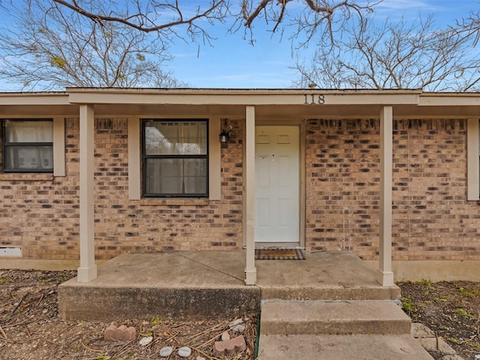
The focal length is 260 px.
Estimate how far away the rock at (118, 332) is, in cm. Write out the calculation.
Endpoints: (104, 332), (136, 335)
Physical span ≈ 32.4 cm
Apparent span = √((136 − 104)² + (335 − 332)²) = 32 px
Distance = focal length × physical span ÷ apparent span = 260 × 32.4 ÷ 32 = 263.2 cm
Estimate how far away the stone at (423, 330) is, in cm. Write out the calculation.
Endpoints: (410, 332), (434, 332)
Physical span ≈ 25.1 cm
Apparent span = 434 − 410 = 24 px
Distance = focal length × physical span ÷ apparent span = 260 × 25.1 ÷ 24 = 271.9 cm
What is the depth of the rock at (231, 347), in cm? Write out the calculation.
Endpoints: (213, 351), (245, 342)
Physical span ≈ 30.6 cm
Apparent span = √((245 − 213)² + (351 − 342)²) = 33 px
Distance = focal length × physical span ÷ apparent span = 260 × 30.6 ÷ 33 = 241.1 cm
